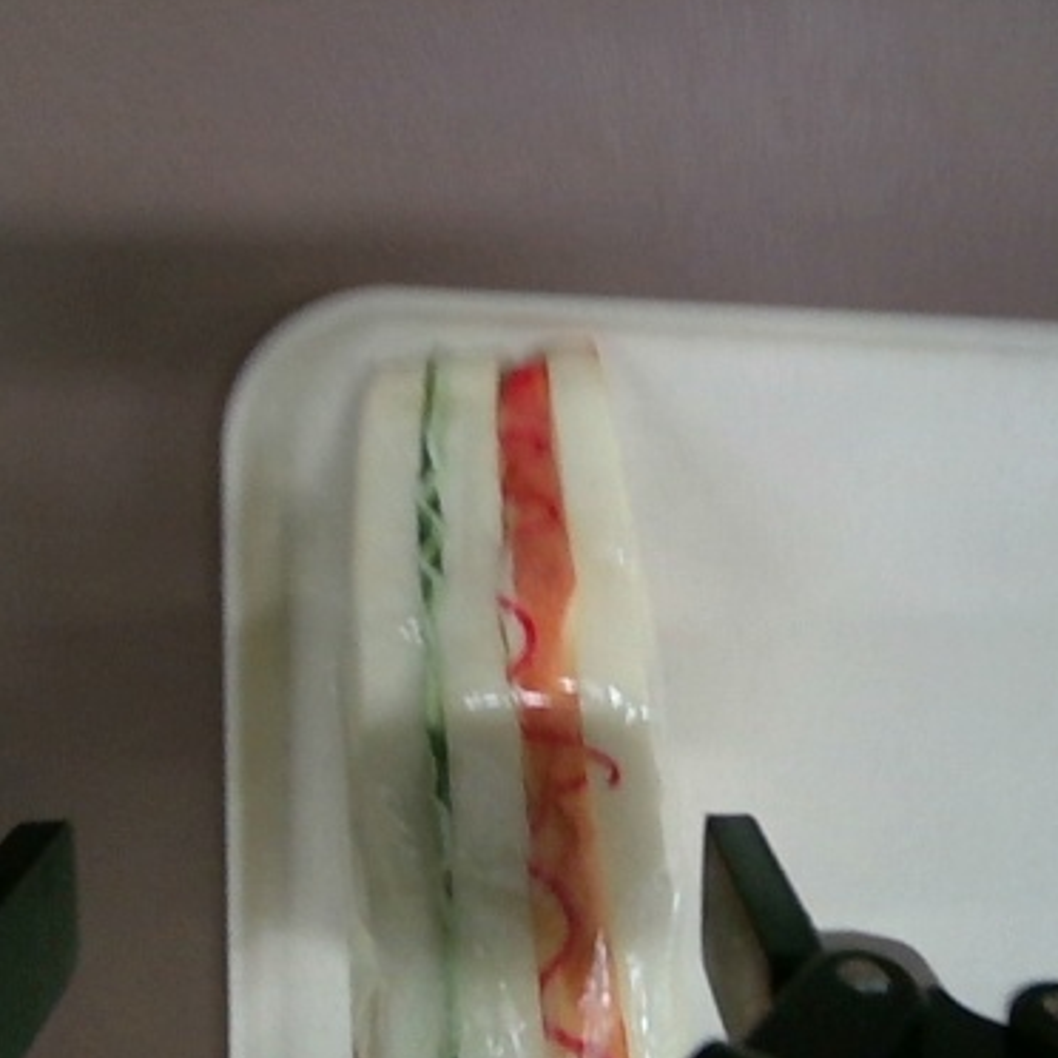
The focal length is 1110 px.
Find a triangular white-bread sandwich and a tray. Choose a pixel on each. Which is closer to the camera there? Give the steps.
Triangular white-bread sandwich: at (513, 948), depth: about 17.0 cm
Tray: at (1056, 621), depth: about 25.3 cm
Compare the depths: 17.0 < 25.3
Closer: triangular white-bread sandwich
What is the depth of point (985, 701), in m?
0.255
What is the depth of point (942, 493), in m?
0.245
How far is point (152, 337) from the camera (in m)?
0.230
